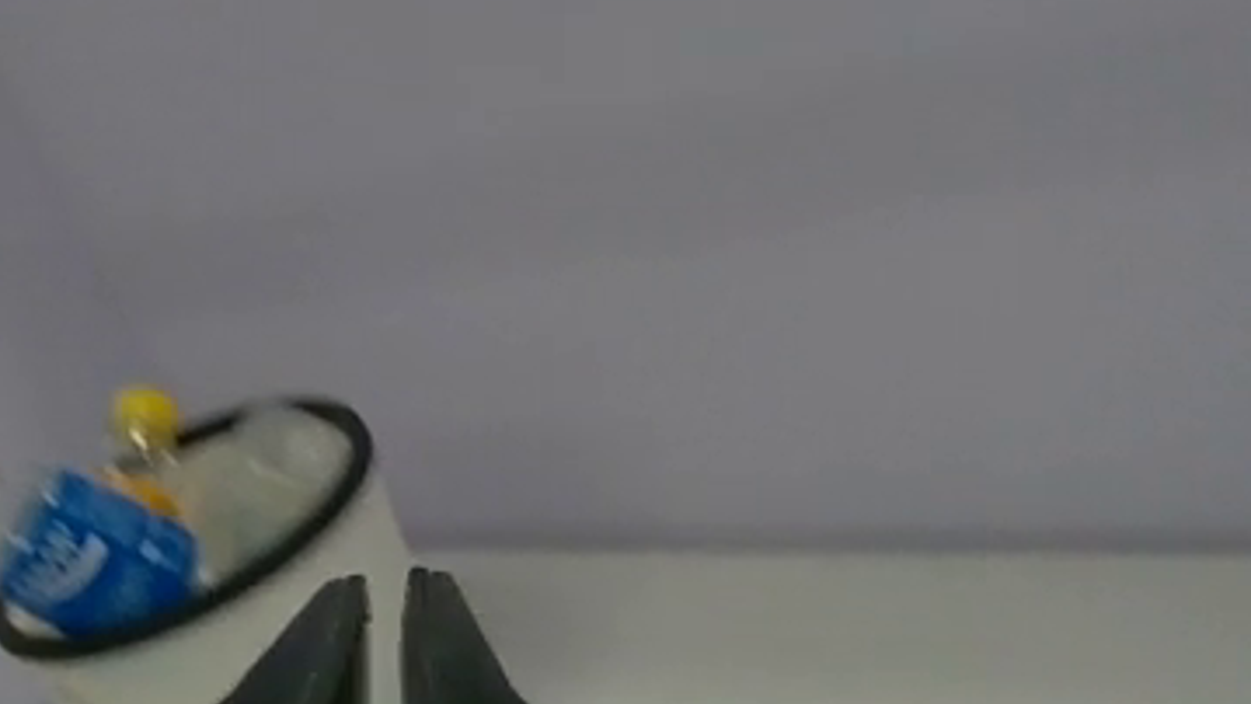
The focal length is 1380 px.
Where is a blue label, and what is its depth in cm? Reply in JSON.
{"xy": [92, 559], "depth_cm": 55.6}
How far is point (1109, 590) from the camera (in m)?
0.71
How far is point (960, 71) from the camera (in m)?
0.64
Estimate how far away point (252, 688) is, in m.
0.11
